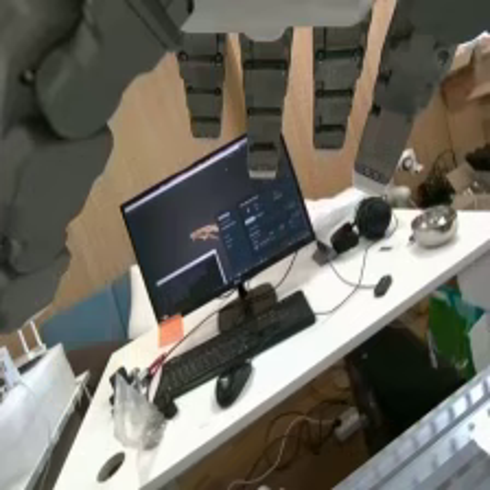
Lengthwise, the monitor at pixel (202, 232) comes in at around 52 centimeters.
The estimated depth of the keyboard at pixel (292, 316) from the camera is 79 centimeters.
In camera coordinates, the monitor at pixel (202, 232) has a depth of 94 centimeters.
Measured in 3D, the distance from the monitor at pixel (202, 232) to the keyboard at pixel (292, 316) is 34 centimeters.
